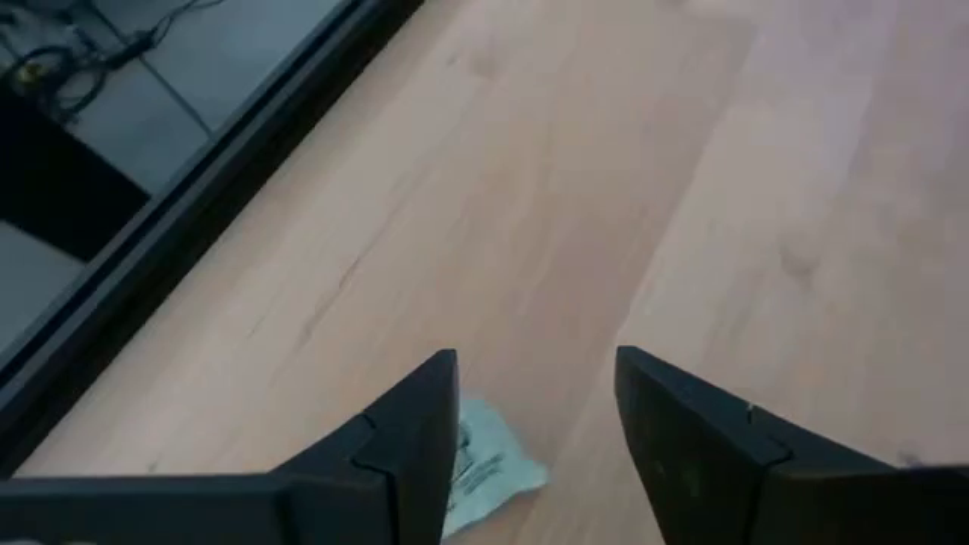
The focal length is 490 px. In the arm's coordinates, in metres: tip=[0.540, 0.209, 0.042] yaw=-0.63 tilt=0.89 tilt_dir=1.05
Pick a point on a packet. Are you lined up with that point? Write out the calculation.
Packet: pixel (483, 470)
Going straight down, the gripper lands at: (542, 406)
Error right in the image ≈ -0.018 m
Error up in the image ≈ -0.017 m
Image right, in the arm's axes = (cos(yaw), sin(yaw)) = (cos(-0.63), sin(-0.63)) = (0.808, -0.589)
Image up, in the arm's axes = (-sin(yaw), cos(yaw)) = (0.589, 0.808)
Move = error right × image right + error up × image up = -0.018 × (0.808, -0.589) + (-0.017) × (0.589, 0.808) = (-0.025, -0.003) m
Goal = tip + move = (0.540, 0.209) + (-0.025, -0.003) = (0.515, 0.206) m
Distance to move = √((-0.025)² + (-0.003)²) = 0.025 m
Lined up (within 0.02 m)? 0.025 ≥ 0.02, so no
